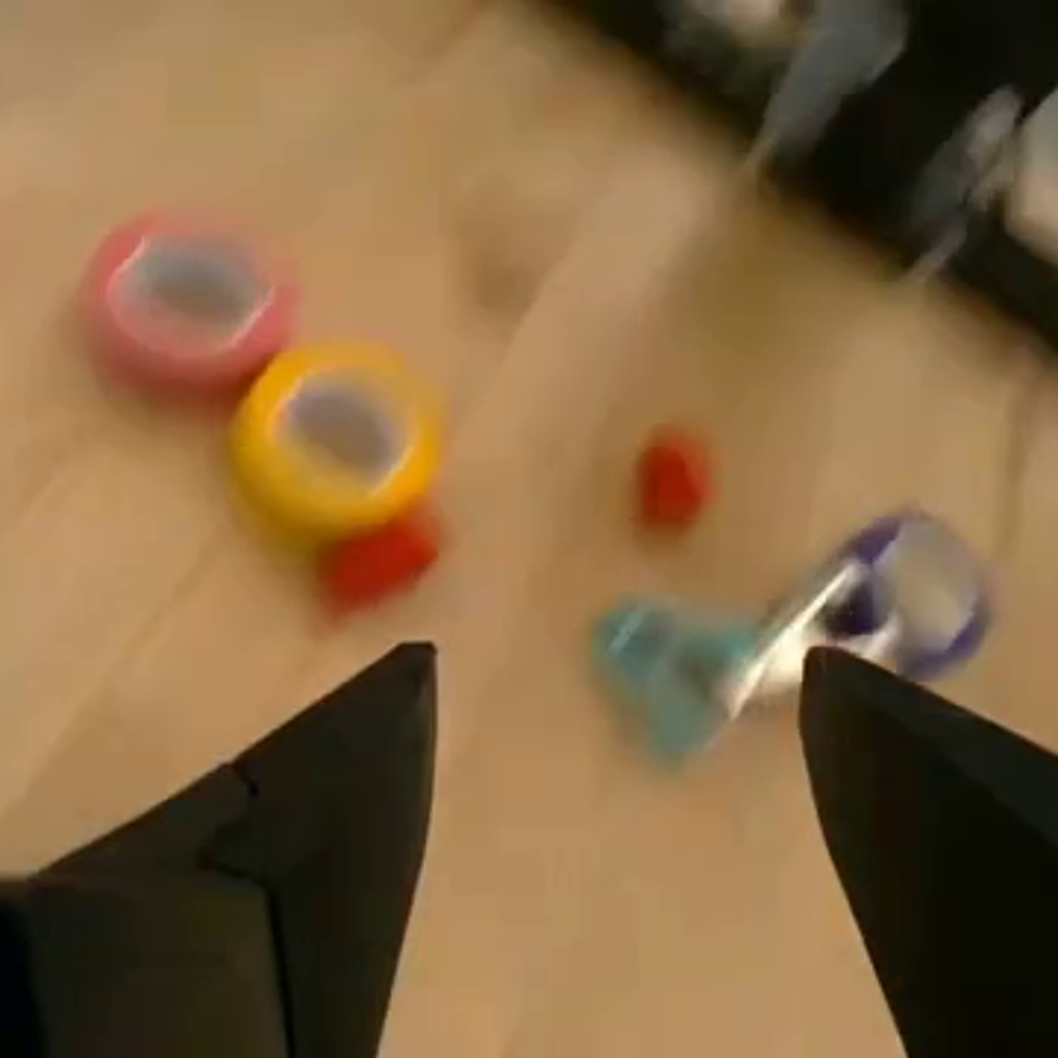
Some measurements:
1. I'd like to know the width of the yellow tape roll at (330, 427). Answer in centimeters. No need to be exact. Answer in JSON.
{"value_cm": 6}
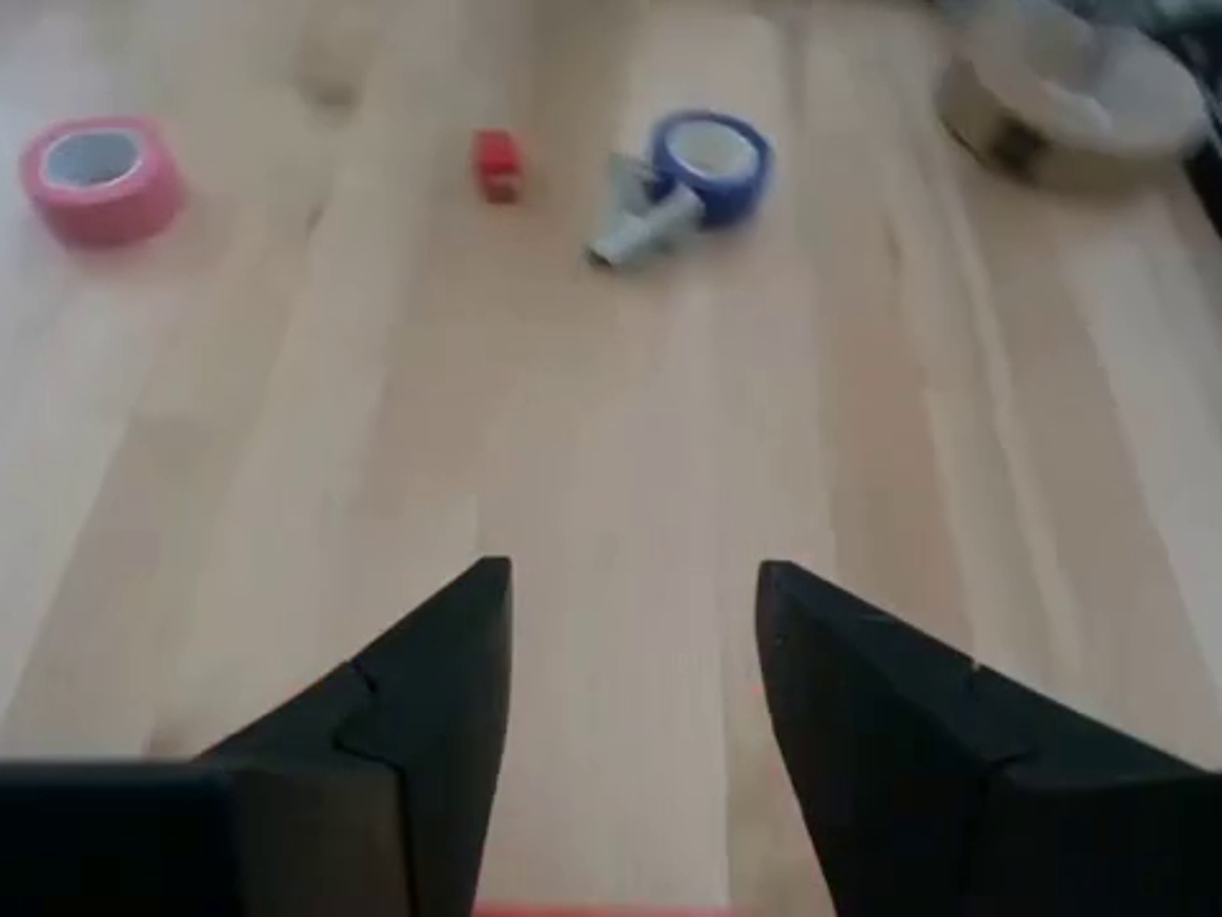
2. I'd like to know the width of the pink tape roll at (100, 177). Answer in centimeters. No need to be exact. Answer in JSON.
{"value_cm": 6}
